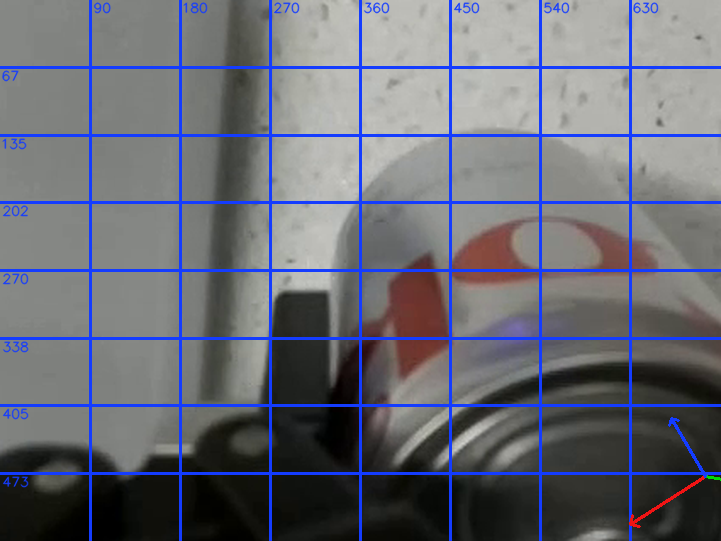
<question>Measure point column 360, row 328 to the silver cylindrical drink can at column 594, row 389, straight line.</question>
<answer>roughly 1.5 inches</answer>
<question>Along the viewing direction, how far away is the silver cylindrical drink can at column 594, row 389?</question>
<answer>roughly 5.1 inches</answer>
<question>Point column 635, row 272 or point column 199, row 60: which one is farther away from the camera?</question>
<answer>point column 199, row 60</answer>
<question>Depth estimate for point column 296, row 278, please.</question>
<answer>roughly 11.1 inches</answer>
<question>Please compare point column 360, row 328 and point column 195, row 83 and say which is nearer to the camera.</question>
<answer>point column 360, row 328</answer>
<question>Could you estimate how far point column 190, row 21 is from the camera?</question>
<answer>roughly 9.6 inches</answer>
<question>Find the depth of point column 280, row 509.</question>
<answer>roughly 4.3 inches</answer>
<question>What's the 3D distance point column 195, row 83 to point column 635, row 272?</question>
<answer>roughly 4.9 inches</answer>
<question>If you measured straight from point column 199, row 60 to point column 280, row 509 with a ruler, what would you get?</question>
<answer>roughly 6.1 inches</answer>
